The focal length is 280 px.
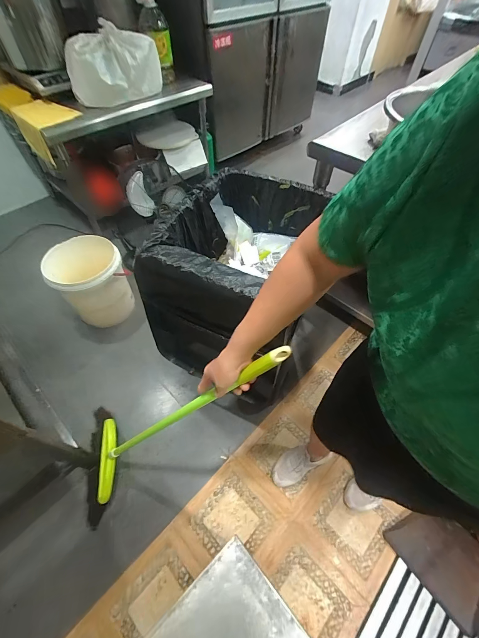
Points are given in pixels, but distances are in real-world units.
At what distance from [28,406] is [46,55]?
162.9cm

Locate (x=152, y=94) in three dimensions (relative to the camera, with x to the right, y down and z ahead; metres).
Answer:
(-0.444, -1.146, 1.437)

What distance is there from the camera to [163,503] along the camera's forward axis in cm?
99.5

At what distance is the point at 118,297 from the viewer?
1.303 m

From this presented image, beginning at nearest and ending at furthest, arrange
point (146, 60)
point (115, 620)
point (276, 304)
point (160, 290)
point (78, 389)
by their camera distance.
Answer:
point (276, 304) < point (160, 290) < point (115, 620) < point (78, 389) < point (146, 60)

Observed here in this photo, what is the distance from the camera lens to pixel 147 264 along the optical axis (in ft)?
2.255

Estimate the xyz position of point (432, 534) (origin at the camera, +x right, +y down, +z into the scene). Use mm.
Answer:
(651, 727, 951)

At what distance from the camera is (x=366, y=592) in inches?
34.09

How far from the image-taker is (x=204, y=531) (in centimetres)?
95.0

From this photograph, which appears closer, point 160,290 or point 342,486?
point 160,290

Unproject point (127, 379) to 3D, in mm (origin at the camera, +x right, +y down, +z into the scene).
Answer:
(-504, 272, 1267)

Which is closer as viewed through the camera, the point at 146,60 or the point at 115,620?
the point at 115,620

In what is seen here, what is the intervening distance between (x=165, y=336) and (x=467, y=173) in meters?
0.884

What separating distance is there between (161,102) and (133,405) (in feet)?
4.916

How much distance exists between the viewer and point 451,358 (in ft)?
0.698

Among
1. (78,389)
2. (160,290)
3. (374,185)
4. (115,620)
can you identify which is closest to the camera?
(374,185)

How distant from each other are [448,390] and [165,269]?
0.576 metres

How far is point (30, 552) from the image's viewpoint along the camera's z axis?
91.1 centimetres

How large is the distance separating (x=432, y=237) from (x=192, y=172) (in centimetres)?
184.0

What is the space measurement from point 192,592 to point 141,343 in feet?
3.428

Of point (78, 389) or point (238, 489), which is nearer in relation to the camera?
point (238, 489)

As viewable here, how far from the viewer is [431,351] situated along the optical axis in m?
0.221

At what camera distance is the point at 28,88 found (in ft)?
4.610
